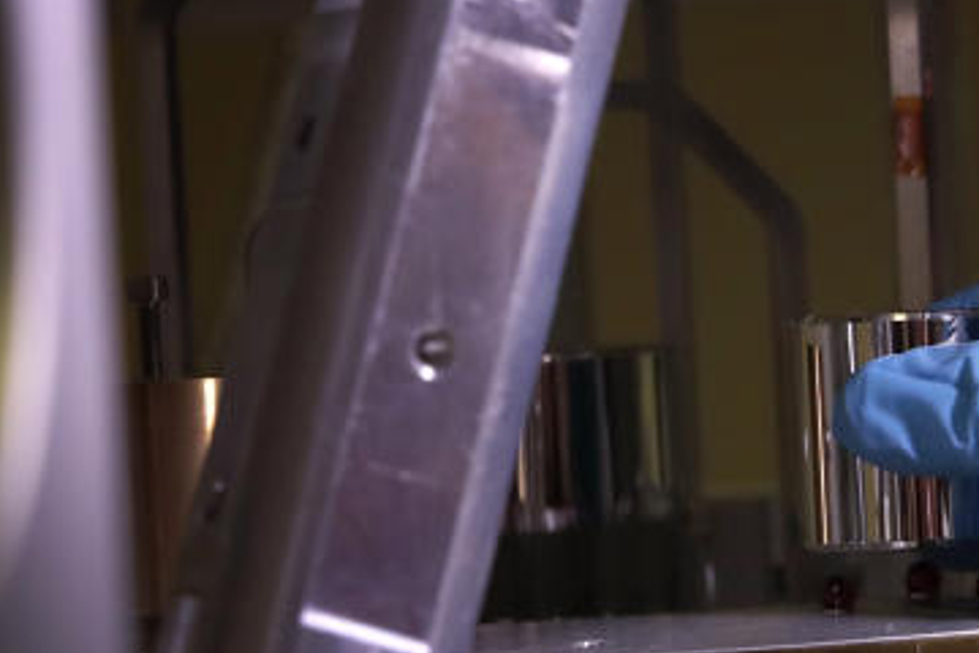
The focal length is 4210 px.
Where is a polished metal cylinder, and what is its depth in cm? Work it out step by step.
Pixel: (844, 474)
Endpoints: (857, 548), (882, 314)
Span in pixels = sqrt((882 - 857)^2 + (548 - 314)^2) = 235 px
Physical span: about 5.5 cm
Depth = focal length * physical span / span in pixels = 4210 * 5.5 / 235 = 98.5 cm
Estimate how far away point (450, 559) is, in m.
0.704
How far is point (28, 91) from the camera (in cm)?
50.4
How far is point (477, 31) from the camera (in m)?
0.717
